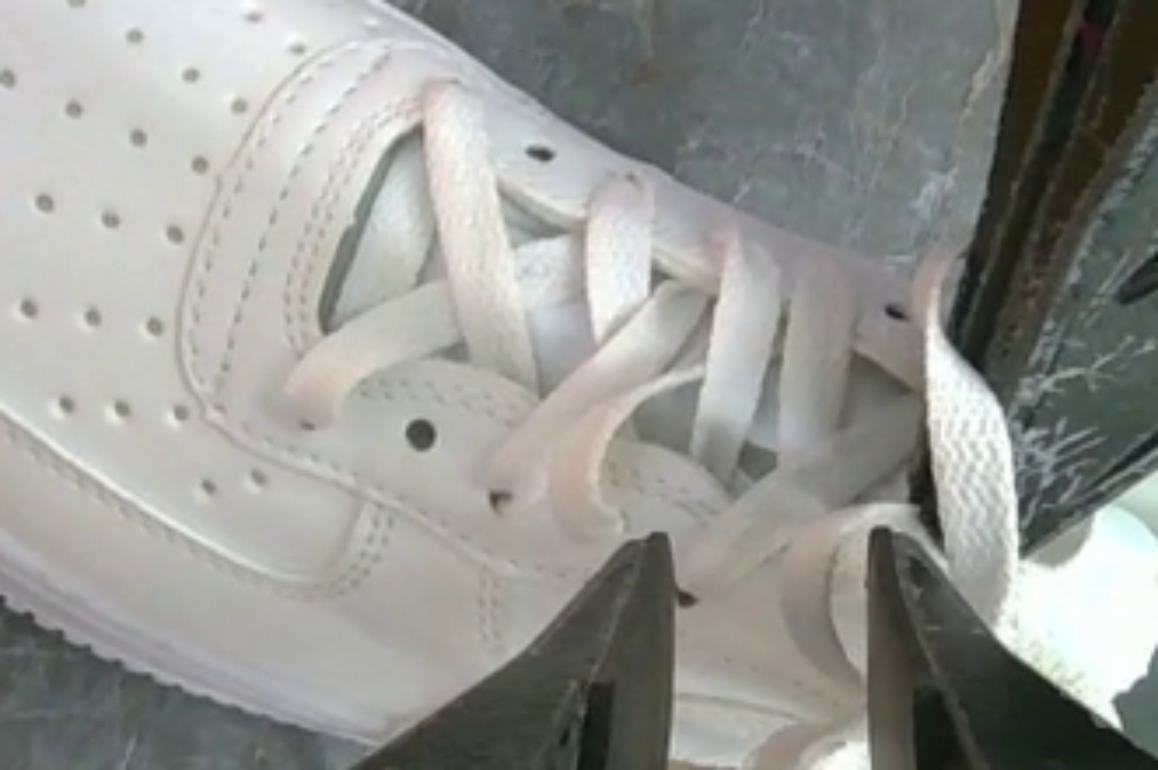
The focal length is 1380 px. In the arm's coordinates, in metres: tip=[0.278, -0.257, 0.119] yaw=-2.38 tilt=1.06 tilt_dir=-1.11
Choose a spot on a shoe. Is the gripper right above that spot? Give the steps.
Shoe: pixel (222, 320)
Where the gripper would land: (703, 566)
Error right in the image: about -0.053 m
Error up in the image: about 0.030 m
Image right, in the arm's axes = (cos(yaw), sin(yaw)) = (cos(-2.38), sin(-2.38)) = (-0.724, -0.690)
Image up, in the arm's axes = (-sin(yaw), cos(yaw)) = (0.690, -0.724)
Move = error right * image right + error up * image up = -0.053 * (-0.724, -0.690) + 0.030 * (0.690, -0.724) = (0.059, 0.015) m
Goal = tip + move = (0.278, -0.257) + (0.059, 0.015) = (0.337, -0.242) m
Length of the move = sqrt(0.059^2 + 0.015^2) = 0.061 m
Lined up (within 0.02 m)? 0.061 >= 0.02, so no
